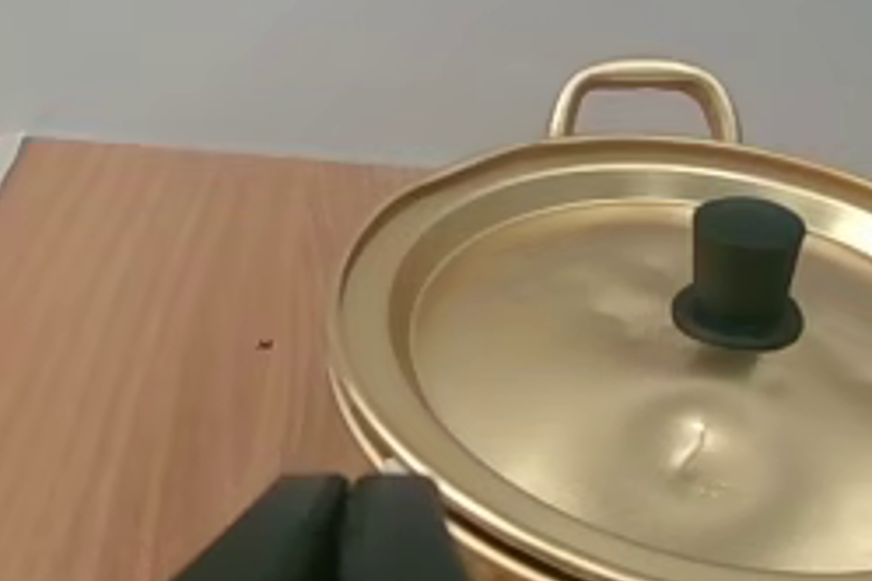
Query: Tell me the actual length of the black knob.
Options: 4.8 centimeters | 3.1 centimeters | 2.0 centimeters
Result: 3.1 centimeters
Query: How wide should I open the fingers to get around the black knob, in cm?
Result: 2.0 centimeters
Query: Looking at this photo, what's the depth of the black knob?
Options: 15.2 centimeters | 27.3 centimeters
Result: 27.3 centimeters
